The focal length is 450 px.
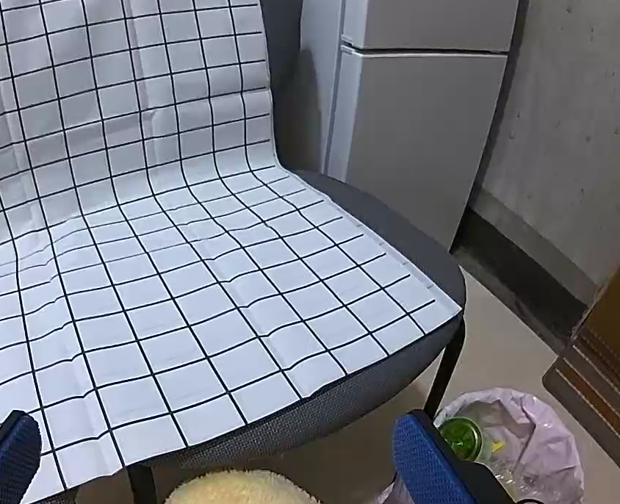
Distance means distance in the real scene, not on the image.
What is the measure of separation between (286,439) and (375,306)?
0.514ft

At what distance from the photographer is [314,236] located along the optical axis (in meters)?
0.506

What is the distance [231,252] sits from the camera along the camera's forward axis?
46.7 cm

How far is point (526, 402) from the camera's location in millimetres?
593

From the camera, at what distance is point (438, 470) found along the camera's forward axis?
90 mm

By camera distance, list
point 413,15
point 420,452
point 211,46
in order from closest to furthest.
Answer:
point 420,452, point 211,46, point 413,15

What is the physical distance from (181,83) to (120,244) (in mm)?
214

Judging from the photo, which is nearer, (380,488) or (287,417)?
(287,417)

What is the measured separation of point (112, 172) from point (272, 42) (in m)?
0.275

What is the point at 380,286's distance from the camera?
1.467ft

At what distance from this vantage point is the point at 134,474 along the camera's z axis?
0.984 ft

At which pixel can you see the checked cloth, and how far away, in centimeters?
(33,201), 46.5 centimeters

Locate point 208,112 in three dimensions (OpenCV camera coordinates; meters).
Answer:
(-0.123, -0.180, 0.551)

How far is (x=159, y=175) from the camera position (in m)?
0.554

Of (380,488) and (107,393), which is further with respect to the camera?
(380,488)

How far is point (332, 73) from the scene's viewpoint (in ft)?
2.296

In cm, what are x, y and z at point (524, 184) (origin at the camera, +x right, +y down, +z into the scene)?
(56.9, -18.3, 109.0)

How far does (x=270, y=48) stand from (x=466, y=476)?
1.913ft
